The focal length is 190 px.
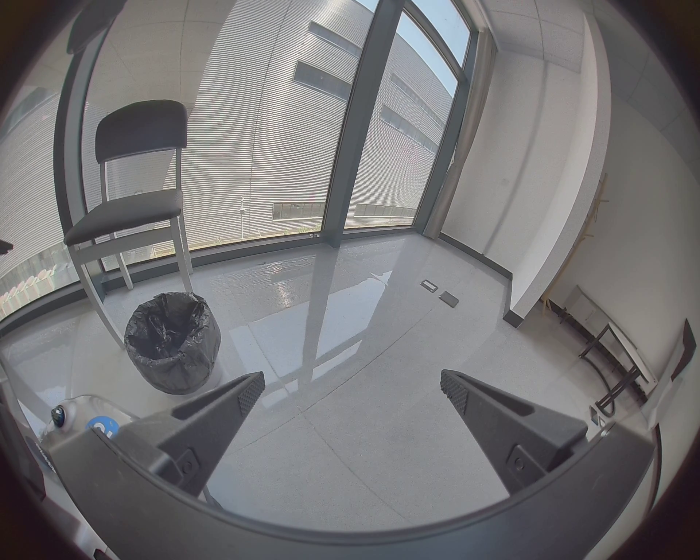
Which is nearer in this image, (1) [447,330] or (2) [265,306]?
(2) [265,306]

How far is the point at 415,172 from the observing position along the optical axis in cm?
187.1

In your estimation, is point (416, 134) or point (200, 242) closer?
point (200, 242)

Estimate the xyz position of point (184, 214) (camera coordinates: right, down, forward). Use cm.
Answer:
(-84.1, -33.6, 74.8)

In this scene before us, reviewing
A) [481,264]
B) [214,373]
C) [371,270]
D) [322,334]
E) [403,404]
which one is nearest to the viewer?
[214,373]

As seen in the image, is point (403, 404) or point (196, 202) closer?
point (403, 404)

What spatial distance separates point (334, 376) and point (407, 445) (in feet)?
1.067

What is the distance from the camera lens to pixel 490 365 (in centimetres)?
76.3

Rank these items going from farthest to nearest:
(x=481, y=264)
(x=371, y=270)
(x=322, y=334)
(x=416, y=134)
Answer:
(x=481, y=264) → (x=416, y=134) → (x=371, y=270) → (x=322, y=334)

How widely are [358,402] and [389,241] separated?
5.085ft

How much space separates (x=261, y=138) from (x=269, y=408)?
120.0 cm

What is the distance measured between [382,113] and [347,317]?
153.2 cm

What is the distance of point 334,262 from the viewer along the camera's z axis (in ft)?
4.050

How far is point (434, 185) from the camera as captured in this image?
2111mm

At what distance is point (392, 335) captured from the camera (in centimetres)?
82.0

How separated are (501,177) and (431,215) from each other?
1.032 metres

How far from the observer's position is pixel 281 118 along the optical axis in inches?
31.37

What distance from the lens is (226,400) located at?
59 millimetres

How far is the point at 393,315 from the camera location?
0.934 m

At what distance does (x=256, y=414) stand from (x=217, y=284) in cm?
63.8

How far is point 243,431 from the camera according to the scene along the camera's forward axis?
38.4 cm

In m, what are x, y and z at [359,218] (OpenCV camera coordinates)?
(0.107, -0.569, 1.698)

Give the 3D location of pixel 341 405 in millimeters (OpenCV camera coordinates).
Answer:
(-22, 390, 522)
